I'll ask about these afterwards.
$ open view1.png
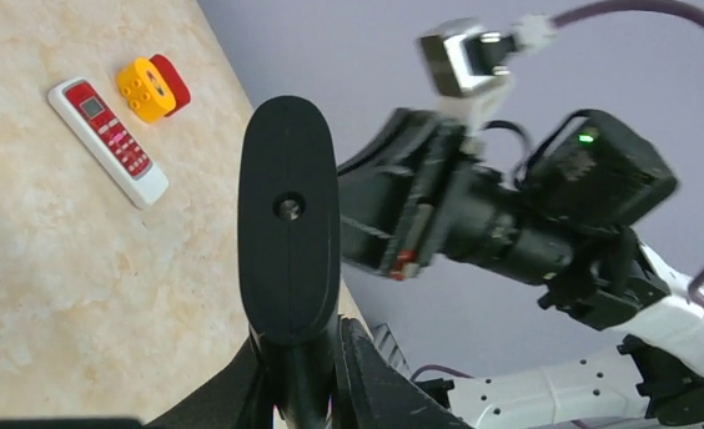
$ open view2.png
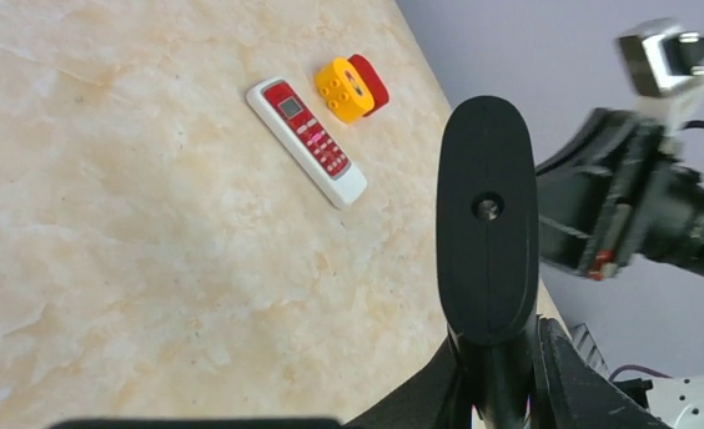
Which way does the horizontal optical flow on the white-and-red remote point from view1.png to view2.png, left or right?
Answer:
Right
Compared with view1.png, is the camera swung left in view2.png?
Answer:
Yes
